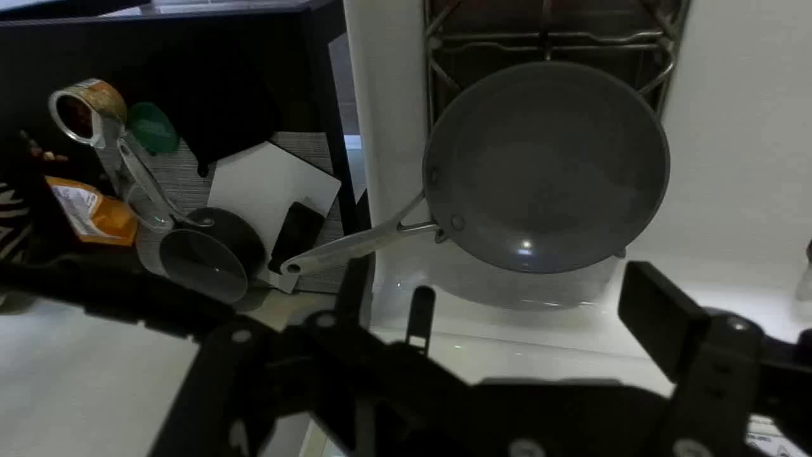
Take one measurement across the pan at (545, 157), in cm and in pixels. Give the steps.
True span ~ 17.4 cm
Edge pixels: (475, 84), (475, 256)
Span in the image = 256 - 84 = 172 px
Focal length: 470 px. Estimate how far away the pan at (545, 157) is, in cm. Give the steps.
Distance from the camera = focal length * true span / span in the image = 470 * 17.4 / 172 = 47.5 cm
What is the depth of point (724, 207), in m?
0.467
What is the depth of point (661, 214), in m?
0.485
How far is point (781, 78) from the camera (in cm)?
39.3
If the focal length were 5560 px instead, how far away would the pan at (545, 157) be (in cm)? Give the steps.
Distance from the camera = focal length * true span / span in the image = 5560 * 17.4 / 172 = 562.5 cm
